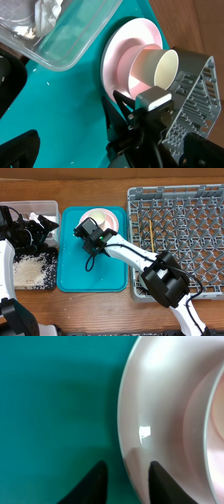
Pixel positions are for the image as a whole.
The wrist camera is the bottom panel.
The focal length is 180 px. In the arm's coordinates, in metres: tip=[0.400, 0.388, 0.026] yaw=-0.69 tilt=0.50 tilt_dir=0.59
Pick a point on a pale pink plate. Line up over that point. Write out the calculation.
Pale pink plate: at (166, 390)
Where the gripper would land: (122, 460)
Gap right in the image ≈ 0.031 m
Gap up in the image ≈ 0.046 m
Image right, in the arm's axes = (cos(yaw), sin(yaw)) = (cos(-0.69), sin(-0.69)) = (0.771, -0.637)
Image up, in the arm's axes = (-sin(yaw), cos(yaw)) = (0.637, 0.771)
Move = gap right · image right + gap up · image up = 0.031 · (0.771, -0.637) + 0.046 · (0.637, 0.771) = (0.053, 0.016) m
Goal = tip + move = (0.400, 0.388) + (0.053, 0.016) = (0.453, 0.404) m
Distance to move = √(0.053² + 0.016²) = 0.055 m
Lined up before the move (within 0.02 m)? 0.055 ≥ 0.02, so no
